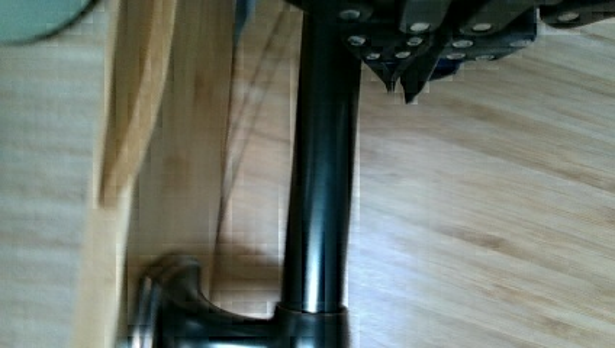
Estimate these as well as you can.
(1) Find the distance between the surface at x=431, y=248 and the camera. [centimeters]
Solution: About 21.6 centimeters.
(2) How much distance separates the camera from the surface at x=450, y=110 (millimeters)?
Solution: About 220 millimeters.
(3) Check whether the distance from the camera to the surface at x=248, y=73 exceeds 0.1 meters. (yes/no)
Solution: Yes.
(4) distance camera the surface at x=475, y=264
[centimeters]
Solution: About 21.5 centimeters.
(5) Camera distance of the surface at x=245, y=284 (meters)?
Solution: About 0.214 meters.
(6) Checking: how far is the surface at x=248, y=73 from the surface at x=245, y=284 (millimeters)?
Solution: About 103 millimeters.
